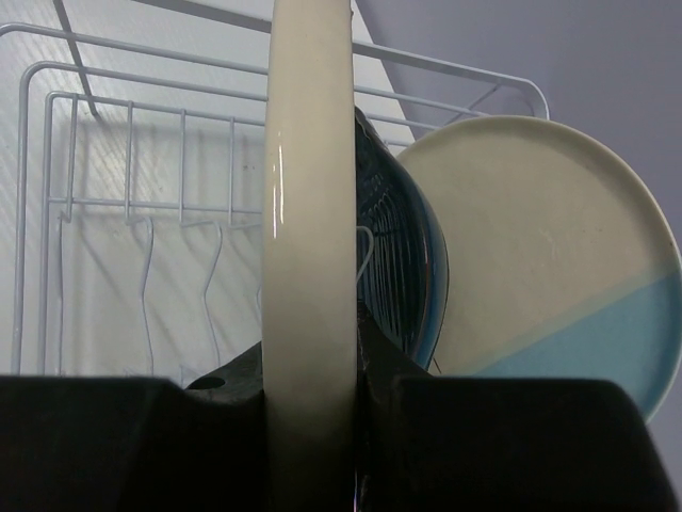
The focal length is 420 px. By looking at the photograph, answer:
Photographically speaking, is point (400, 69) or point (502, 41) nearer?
point (502, 41)

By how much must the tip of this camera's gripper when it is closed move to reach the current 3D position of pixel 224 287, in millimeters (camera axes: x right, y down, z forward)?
(-81, 5, 140)

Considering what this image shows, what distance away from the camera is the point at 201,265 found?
28.4 cm

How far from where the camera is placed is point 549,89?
9.56 inches

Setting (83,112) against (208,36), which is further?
(208,36)

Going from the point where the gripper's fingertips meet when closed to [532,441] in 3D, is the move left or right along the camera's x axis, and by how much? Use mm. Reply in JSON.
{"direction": "right", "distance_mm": 19}

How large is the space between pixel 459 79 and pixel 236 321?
232 mm

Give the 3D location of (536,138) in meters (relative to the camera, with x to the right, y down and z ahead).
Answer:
(0.098, -0.061, 0.218)

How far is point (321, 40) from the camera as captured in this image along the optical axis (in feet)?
0.25

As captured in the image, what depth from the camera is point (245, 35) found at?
0.989 feet

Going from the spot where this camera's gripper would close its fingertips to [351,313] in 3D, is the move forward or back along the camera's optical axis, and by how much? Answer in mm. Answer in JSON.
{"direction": "back", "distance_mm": 77}

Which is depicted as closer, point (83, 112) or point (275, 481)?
point (275, 481)

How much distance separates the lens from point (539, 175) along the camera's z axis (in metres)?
0.22

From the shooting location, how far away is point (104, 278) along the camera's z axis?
0.26 meters

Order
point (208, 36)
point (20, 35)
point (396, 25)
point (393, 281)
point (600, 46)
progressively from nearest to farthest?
point (393, 281)
point (600, 46)
point (20, 35)
point (208, 36)
point (396, 25)

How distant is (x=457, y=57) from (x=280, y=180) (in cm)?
26.3

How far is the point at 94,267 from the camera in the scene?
0.26 metres

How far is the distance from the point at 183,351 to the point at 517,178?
0.23 meters

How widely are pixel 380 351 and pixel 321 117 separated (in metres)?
0.05

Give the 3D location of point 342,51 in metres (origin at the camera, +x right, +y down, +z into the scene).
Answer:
(-0.001, -0.038, 0.078)

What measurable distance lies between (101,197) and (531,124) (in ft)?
0.84

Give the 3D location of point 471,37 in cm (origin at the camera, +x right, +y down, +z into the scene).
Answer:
(7.9, -14.1, 27.1)

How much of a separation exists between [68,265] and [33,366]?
0.204 ft

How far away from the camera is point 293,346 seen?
0.07 metres

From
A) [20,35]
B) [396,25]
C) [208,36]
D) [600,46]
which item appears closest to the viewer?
[600,46]

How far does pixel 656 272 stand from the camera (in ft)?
0.62

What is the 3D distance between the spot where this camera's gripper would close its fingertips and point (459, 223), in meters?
0.12
